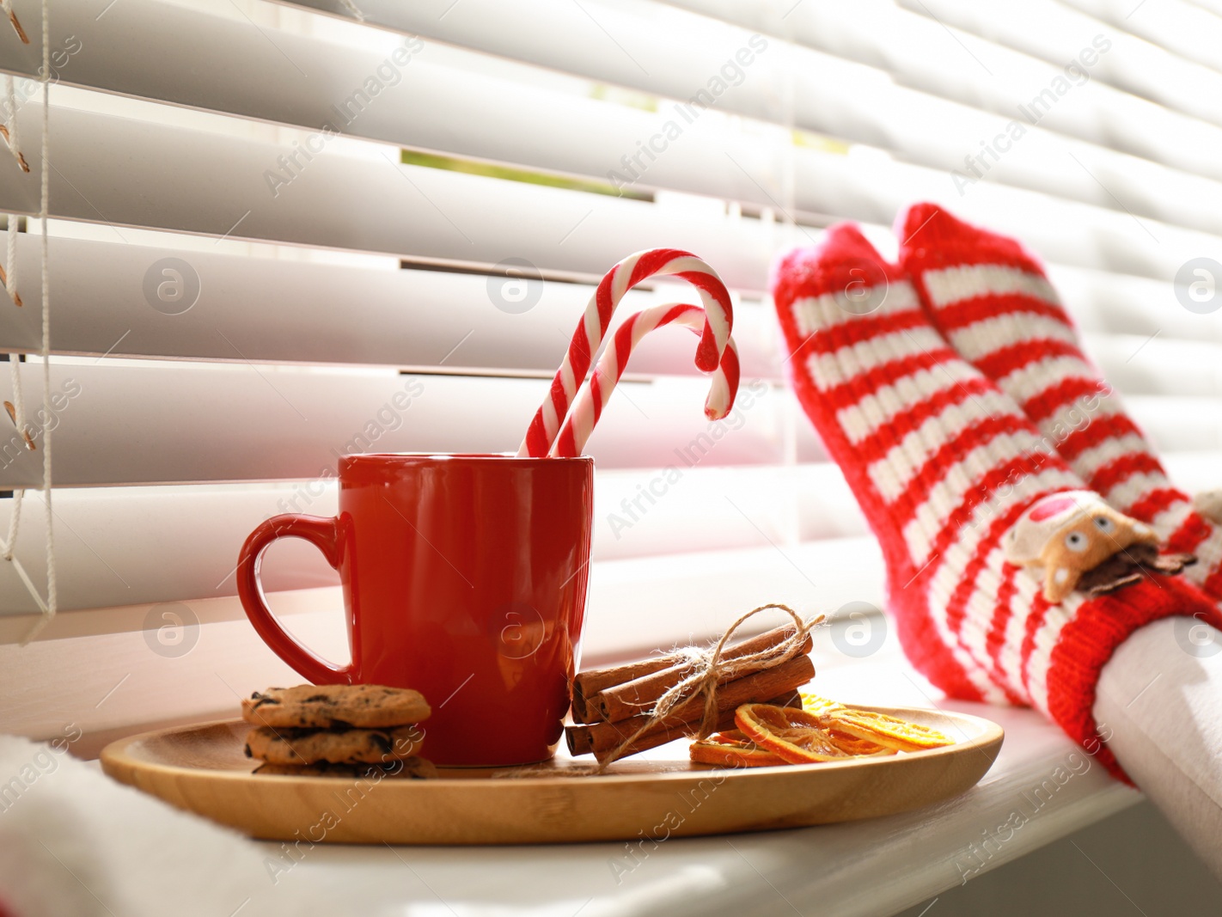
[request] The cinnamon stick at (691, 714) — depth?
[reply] ~41.6 cm
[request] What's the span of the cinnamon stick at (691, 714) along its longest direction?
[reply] ~8.3 cm
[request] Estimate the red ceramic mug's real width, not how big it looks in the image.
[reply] ~8.9 cm
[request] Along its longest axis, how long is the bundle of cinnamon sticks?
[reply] ~8.1 cm
